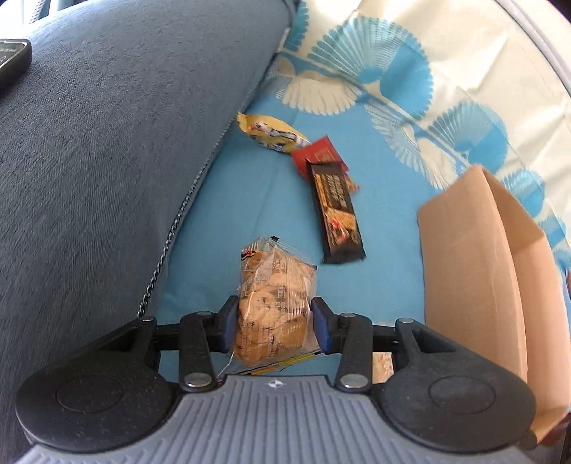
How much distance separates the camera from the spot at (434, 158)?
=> 48.7 centimeters
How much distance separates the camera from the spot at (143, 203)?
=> 11.5 centimeters
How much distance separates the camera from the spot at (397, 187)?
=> 38.4 centimeters
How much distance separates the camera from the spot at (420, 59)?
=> 38.1 centimeters
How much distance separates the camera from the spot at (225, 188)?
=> 27.7 centimeters
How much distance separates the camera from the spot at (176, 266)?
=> 22.2 centimeters
